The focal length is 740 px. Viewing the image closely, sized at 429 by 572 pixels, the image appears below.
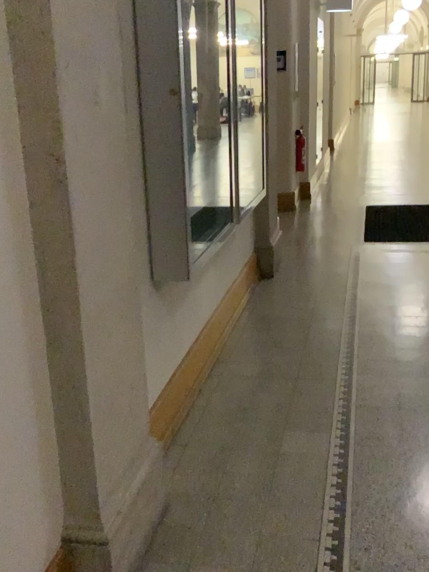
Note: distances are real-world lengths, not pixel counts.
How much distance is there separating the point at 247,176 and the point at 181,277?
1.83m

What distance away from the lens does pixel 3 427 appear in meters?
1.82

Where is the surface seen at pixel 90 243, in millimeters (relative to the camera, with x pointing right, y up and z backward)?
(-346, 120, -2078)

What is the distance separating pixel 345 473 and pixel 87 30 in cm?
188

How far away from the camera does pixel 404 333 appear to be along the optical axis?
4399 millimetres

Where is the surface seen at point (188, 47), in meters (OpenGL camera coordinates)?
(-0.12, 1.07, -3.38)

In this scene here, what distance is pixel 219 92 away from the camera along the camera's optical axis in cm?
393

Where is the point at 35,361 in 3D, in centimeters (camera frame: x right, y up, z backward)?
(-48, -20, -198)

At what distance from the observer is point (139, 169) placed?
275 cm

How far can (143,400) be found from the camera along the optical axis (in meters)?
2.78

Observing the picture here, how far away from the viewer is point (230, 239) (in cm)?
449

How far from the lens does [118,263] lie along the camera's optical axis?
228 centimetres

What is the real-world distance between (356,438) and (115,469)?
1.27 meters

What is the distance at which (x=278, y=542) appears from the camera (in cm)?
247

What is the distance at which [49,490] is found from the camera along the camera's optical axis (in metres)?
2.09

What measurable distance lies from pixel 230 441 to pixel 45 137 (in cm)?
176
